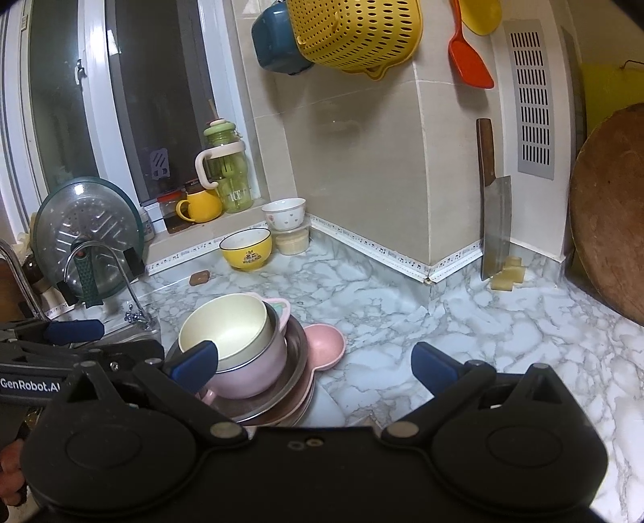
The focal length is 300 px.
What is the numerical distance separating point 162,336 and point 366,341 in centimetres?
40.0

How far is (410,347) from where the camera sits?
0.42 meters

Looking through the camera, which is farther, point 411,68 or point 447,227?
point 447,227

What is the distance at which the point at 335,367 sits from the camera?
0.41 meters

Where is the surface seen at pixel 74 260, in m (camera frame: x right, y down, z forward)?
(-0.542, -0.030, 0.515)

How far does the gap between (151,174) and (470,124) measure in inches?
29.35

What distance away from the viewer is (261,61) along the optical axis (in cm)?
51.9

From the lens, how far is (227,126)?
678 millimetres

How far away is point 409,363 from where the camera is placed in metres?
0.39

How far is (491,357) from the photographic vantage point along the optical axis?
1.184 feet

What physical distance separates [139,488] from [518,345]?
18.64 inches

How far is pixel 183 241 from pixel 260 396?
548 mm

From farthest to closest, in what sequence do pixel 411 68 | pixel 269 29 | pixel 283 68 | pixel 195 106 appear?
pixel 195 106
pixel 283 68
pixel 269 29
pixel 411 68

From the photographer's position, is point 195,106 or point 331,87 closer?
point 331,87

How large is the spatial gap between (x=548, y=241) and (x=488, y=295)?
172 mm

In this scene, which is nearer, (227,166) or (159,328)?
(159,328)

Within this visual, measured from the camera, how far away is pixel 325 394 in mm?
371

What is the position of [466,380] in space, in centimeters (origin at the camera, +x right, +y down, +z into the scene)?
(4.4, 3.1, 7.6)

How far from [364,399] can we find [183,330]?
0.24m

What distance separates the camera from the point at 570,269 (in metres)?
0.47

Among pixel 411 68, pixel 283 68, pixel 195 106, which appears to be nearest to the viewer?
pixel 411 68

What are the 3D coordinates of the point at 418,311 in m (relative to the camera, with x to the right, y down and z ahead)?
(0.173, 0.063, 0.484)

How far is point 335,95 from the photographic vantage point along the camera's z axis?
1.614 feet
